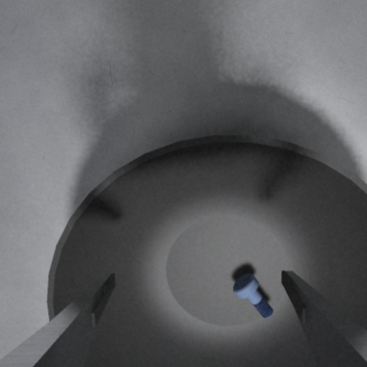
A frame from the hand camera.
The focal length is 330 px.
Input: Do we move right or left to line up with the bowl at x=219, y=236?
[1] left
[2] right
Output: 2
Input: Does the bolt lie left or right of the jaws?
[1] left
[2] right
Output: 2
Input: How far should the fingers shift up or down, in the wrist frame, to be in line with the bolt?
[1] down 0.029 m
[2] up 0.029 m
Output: 1
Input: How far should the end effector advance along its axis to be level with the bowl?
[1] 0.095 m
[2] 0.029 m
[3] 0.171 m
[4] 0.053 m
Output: 4
